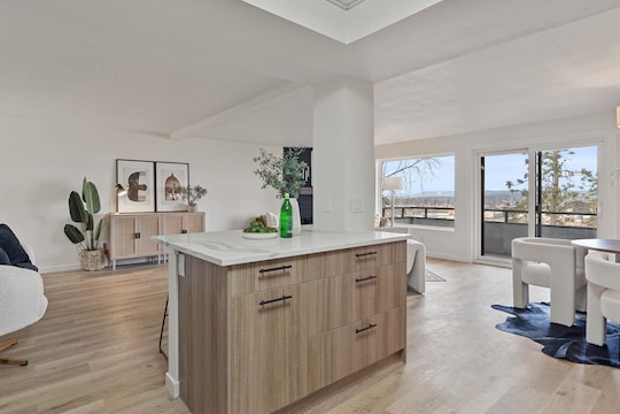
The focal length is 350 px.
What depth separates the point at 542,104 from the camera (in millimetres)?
4313

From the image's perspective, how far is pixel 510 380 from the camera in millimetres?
2272

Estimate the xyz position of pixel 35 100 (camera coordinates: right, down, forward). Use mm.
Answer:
(-3199, -1236, 3860)

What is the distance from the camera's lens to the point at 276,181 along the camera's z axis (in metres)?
2.42

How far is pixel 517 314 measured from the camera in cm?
350

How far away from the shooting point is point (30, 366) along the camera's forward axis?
2.32 metres

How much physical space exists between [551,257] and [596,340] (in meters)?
0.75

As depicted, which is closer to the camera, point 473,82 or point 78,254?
point 473,82

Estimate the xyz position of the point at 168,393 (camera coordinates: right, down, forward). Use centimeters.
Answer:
(-84, 109, 204)

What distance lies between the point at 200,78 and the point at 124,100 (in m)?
1.33

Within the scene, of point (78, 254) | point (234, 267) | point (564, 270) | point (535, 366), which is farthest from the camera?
point (78, 254)

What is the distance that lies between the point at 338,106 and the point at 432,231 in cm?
474

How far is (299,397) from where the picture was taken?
181 cm

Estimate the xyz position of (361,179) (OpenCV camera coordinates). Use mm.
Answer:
(401, -218, 2766)

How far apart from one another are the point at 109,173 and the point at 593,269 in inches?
244

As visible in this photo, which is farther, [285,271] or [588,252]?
[588,252]

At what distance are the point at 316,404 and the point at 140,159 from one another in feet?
17.2

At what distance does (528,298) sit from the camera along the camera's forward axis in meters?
3.87

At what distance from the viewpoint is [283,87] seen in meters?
3.32

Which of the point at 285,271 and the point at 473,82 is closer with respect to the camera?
the point at 285,271

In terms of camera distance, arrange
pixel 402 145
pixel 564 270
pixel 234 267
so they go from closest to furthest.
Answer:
pixel 234 267 < pixel 564 270 < pixel 402 145

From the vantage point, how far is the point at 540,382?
7.41 ft

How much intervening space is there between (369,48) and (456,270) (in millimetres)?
4317
